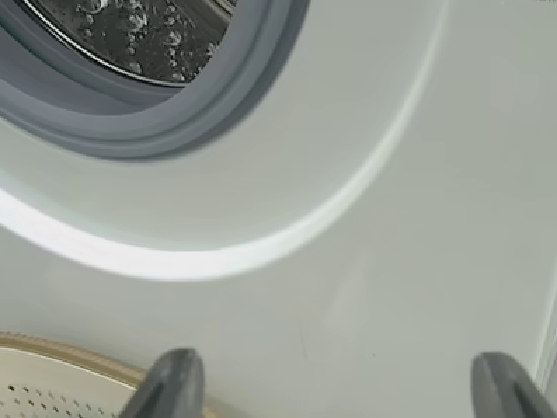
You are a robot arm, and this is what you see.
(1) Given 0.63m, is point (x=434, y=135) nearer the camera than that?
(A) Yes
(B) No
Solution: (A)
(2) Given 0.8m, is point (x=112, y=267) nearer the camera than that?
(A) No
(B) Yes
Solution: (B)
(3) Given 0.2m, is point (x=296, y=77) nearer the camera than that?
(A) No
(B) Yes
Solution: (A)
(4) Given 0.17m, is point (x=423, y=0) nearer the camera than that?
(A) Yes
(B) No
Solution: (B)
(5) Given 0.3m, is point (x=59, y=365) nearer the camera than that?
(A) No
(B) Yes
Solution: (A)
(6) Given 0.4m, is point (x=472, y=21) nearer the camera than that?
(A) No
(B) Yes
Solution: (B)
